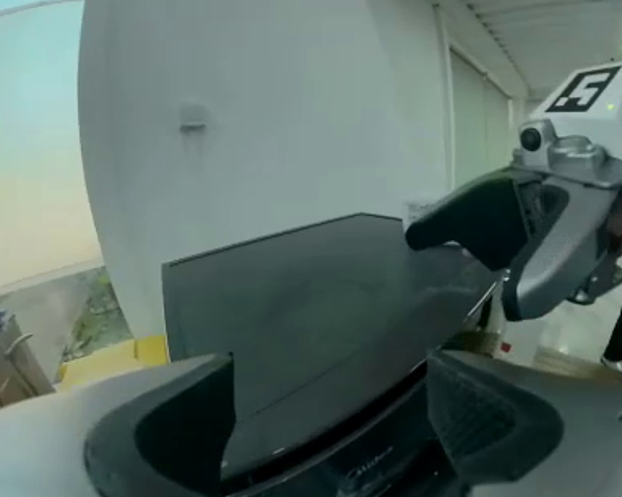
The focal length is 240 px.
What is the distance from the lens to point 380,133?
4.123 feet

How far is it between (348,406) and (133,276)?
33.65 inches

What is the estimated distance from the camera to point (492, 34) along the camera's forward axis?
1728mm

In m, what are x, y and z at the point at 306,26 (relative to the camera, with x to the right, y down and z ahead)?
(-0.039, -0.969, 0.838)

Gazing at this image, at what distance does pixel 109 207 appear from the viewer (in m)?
0.65

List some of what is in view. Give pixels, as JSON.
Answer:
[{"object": "dark control strip", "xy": [359, 471]}]

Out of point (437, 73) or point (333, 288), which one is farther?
point (437, 73)

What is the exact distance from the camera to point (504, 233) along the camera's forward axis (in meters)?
0.16

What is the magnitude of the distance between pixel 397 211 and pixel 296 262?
1.25 meters

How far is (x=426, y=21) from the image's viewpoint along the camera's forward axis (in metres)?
1.27

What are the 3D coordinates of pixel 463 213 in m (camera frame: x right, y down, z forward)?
(0.122, -0.027, 0.173)

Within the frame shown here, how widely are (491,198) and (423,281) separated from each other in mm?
181

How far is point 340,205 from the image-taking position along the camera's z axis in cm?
120.4

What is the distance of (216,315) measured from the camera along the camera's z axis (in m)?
0.30

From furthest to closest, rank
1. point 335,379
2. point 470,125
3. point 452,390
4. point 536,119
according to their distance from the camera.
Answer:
point 470,125
point 335,379
point 536,119
point 452,390

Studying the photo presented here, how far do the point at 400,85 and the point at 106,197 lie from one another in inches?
62.15

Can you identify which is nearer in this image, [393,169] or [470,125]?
[393,169]

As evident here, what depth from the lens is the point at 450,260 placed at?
0.36m
